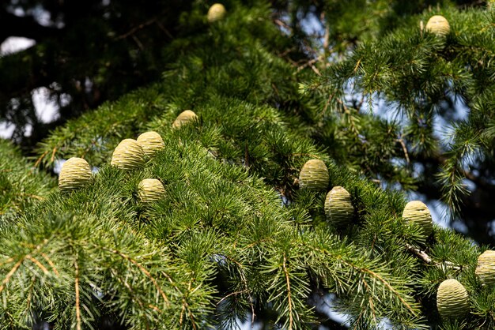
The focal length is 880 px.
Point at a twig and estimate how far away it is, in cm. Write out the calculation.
Location: (429, 259)
Endpoints: (406, 246), (460, 269)
Size in pixels = sqrt((460 - 406)**2 + (269 - 246)**2) = 59 px
Actual size ~ 10.8 cm
Distance = focal length * actual size / size in pixels = 880 * 10.8 / 59 = 161.1 cm
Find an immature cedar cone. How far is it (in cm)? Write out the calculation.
Location: (338, 207)
Endpoints: (336, 186), (341, 226)
Size in pixels = sqrt((341 - 336)**2 + (226 - 186)**2) = 40 px
Actual size ~ 7.7 cm
Distance = focal length * actual size / size in pixels = 880 * 7.7 / 40 = 169.4 cm
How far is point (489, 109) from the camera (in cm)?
181.6
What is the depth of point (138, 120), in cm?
211.5
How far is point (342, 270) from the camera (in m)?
1.457
